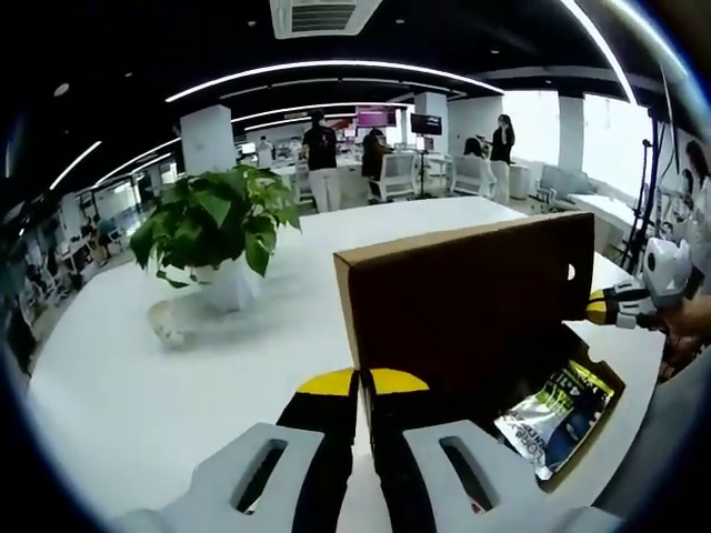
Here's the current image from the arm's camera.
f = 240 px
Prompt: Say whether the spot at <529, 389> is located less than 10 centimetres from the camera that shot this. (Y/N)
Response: N.

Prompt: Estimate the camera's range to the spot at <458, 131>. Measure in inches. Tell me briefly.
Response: The spot at <458, 131> appears at a camera distance of 222.9 inches.

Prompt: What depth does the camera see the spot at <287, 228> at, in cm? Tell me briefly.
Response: Seen from the camera, the spot at <287, 228> lies at a depth of 87.3 centimetres.

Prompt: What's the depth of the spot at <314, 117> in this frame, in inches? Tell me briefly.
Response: The spot at <314, 117> appears at a camera distance of 92.6 inches.

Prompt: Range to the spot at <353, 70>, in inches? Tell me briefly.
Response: The distance between the lens and the spot at <353, 70> is 151.1 inches.

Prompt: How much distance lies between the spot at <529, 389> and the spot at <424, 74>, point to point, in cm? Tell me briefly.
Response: Between the spot at <529, 389> and the spot at <424, 74>, the distance is 623.6 centimetres.

